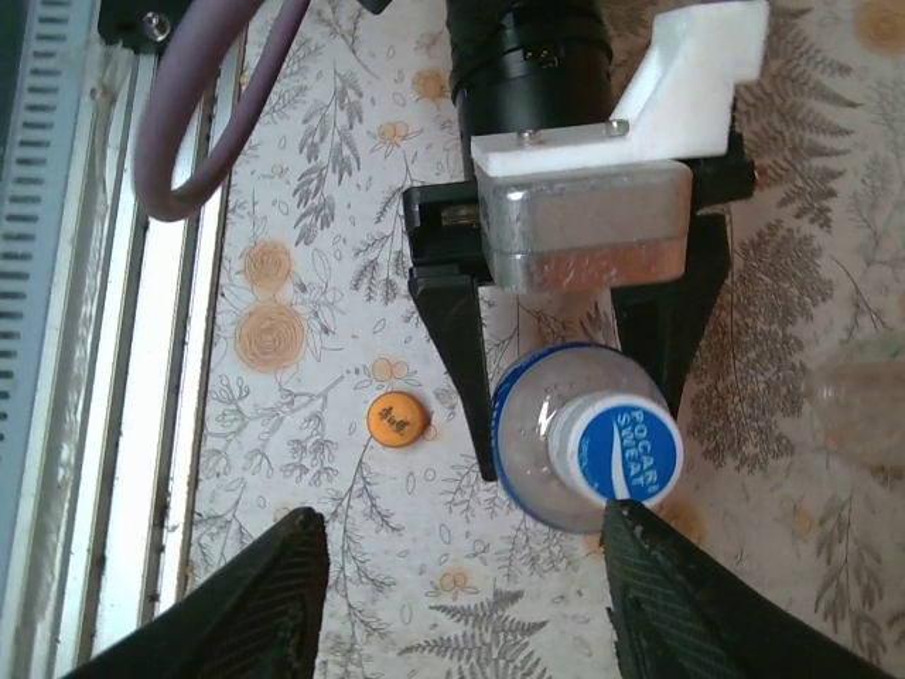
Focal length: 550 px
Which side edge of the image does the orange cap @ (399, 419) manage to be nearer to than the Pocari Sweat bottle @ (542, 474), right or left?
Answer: Left
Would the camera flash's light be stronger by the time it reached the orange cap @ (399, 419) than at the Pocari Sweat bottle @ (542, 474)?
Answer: No
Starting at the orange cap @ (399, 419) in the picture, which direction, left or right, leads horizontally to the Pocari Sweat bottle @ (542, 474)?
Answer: Right
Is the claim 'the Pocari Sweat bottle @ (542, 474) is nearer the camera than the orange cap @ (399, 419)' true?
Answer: Yes
